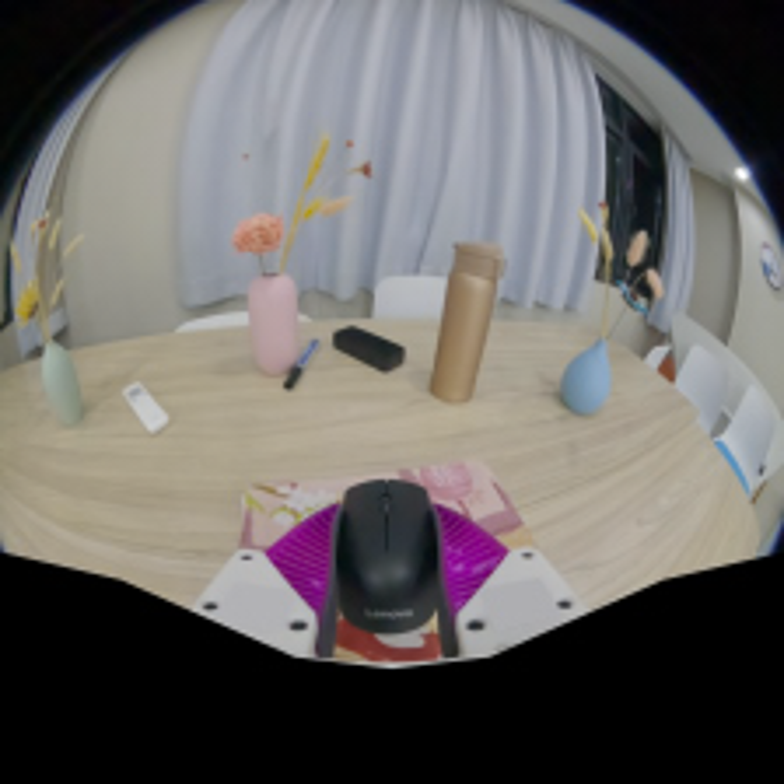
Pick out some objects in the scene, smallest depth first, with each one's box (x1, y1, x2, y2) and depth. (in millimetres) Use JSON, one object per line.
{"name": "pink floral book", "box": [238, 462, 532, 662], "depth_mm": 291}
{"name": "pink flower", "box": [231, 214, 284, 256], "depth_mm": 298}
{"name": "white remote control", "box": [122, 382, 168, 434], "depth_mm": 333}
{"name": "brown bottle", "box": [430, 242, 504, 402], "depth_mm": 340}
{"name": "pink vase", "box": [248, 273, 298, 374], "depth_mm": 364}
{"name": "blue vase", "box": [560, 340, 612, 416], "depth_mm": 391}
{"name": "black case", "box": [332, 326, 406, 371], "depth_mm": 492}
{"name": "white chair", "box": [175, 312, 312, 332], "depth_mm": 604}
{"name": "white chair", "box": [371, 276, 448, 318], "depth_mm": 976}

